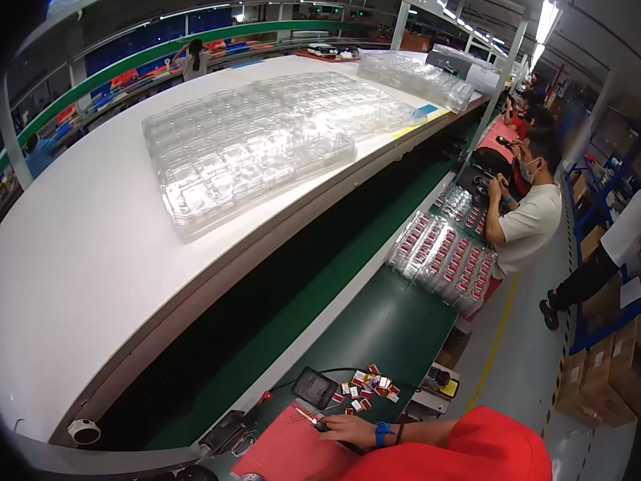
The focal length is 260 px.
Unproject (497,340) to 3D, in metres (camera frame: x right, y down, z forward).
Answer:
(1.254, 0.730, 1.427)

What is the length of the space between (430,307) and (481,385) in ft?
3.433

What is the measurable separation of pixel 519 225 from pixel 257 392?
109.0 centimetres

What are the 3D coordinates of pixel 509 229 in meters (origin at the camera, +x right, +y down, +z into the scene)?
(0.748, -0.053, 0.826)

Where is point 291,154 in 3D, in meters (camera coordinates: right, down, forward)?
(-0.039, -0.111, 0.318)

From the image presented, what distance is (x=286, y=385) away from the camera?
0.558m

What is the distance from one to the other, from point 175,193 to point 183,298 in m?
0.121

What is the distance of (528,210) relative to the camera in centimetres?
81.2

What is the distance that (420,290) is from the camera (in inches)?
30.49

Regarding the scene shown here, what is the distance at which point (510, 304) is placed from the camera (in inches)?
65.13

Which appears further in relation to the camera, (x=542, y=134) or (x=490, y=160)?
(x=490, y=160)

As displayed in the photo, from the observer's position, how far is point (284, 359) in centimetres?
60.3

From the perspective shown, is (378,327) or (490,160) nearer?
(378,327)

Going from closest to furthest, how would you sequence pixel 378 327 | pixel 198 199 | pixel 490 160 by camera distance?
pixel 198 199 → pixel 378 327 → pixel 490 160

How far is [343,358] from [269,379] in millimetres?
195

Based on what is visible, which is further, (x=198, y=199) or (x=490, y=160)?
(x=490, y=160)

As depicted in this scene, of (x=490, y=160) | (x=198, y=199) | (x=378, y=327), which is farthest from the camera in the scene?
(x=490, y=160)

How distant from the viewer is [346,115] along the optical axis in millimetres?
419

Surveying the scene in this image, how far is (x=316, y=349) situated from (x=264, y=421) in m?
0.237

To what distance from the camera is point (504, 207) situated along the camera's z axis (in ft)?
3.860

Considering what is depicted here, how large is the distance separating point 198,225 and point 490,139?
220.6cm

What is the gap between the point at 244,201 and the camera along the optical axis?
27.2 centimetres

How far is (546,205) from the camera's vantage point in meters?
0.759
